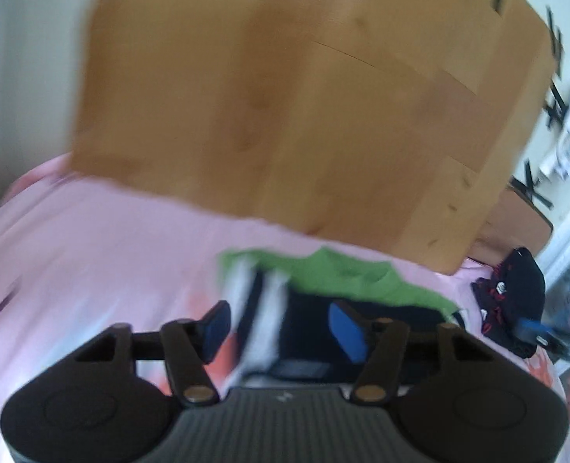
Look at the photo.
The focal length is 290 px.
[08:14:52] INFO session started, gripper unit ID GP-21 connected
(1) Straight-line distance, the soft pink sheet at column 94, row 252 to the spot at pixel column 128, row 191? A rough figure will do.
Solution: 15 cm
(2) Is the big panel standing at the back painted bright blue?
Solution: No, it's brown.
(3) Which is nearest the camera out of the spot at pixel column 128, row 191 and the spot at pixel column 110, row 104?
Solution: the spot at pixel column 110, row 104
(4) Distance from camera: which is greater, the spot at pixel column 36, row 301 or the soft pink sheet at column 94, row 252?
Solution: the soft pink sheet at column 94, row 252
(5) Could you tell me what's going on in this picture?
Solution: A black two-fingered gripper reaches in from the bottom over a pale pink surface. In front of it lies a rumpled dark cloth with green along its top and a whitish patch on the left. A large brown panel stands behind, and there are some dark items at the right side.
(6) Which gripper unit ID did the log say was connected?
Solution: The log says gripper unit GP-21 was connected.
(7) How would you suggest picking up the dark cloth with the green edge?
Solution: Pinch a raised fold of the fabric gently and lift it slowly so it doesn't drag on the surface below.
